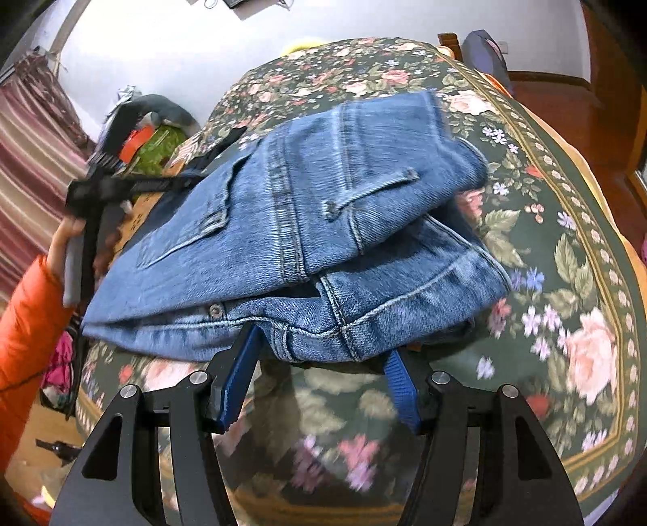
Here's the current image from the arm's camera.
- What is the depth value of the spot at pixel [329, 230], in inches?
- 3.8 in
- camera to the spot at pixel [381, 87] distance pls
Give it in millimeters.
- 299 mm
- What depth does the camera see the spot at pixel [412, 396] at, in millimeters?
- 67 mm
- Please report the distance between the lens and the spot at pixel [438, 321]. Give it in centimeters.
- 8.6 cm
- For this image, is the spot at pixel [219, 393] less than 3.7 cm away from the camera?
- No
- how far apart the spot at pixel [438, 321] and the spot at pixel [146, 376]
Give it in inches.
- 7.1 in
